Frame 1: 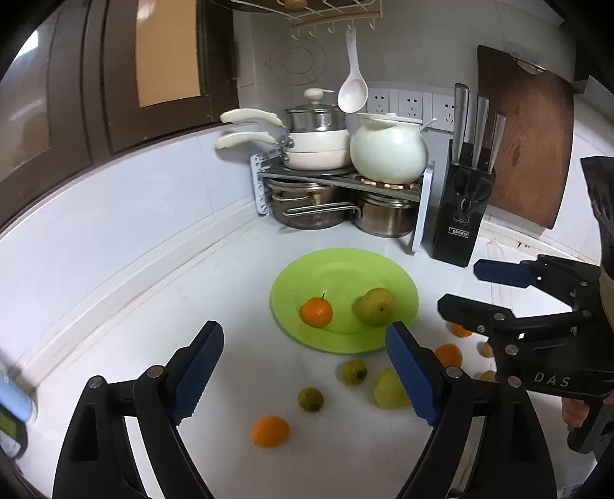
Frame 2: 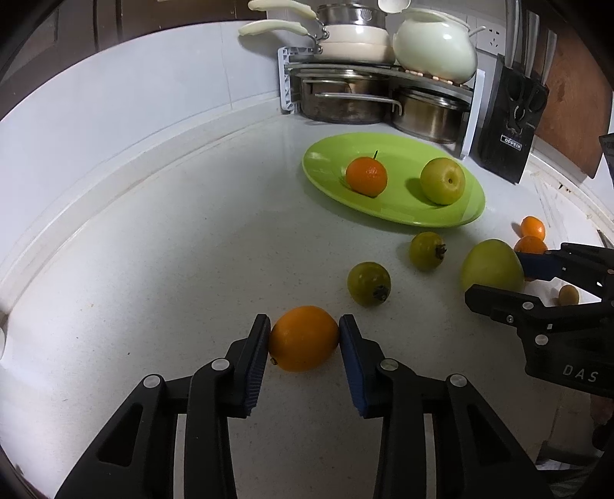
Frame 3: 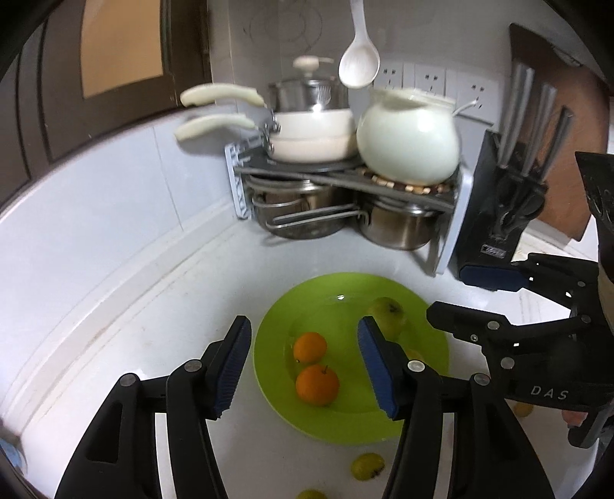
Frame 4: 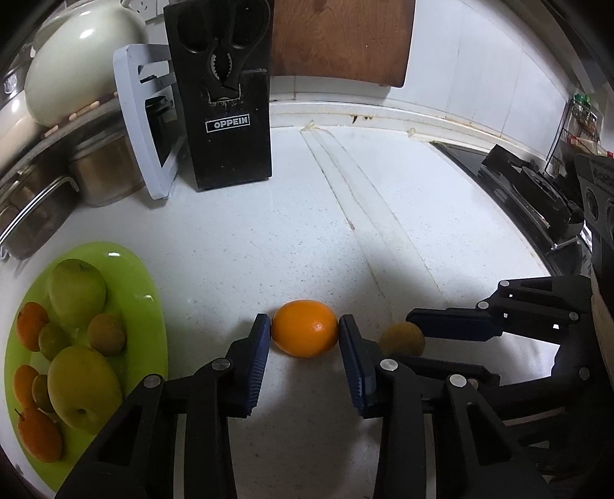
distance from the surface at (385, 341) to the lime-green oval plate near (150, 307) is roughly 139 mm
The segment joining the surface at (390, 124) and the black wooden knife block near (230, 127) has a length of 334 mm.
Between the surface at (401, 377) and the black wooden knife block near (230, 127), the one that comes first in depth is the surface at (401, 377).
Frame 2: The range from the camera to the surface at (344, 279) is 164 mm.
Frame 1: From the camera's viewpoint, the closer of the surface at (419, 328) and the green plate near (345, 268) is the surface at (419, 328).
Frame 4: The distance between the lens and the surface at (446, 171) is 297 mm.
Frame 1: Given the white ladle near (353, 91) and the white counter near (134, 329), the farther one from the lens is the white ladle.
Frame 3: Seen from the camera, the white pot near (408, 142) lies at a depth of 236 mm.
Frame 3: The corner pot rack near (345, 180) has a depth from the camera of 313 mm.
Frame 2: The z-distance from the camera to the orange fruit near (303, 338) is 104 mm.
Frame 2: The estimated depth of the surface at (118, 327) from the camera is 139 mm.
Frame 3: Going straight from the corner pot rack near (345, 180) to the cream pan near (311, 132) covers 96 mm.
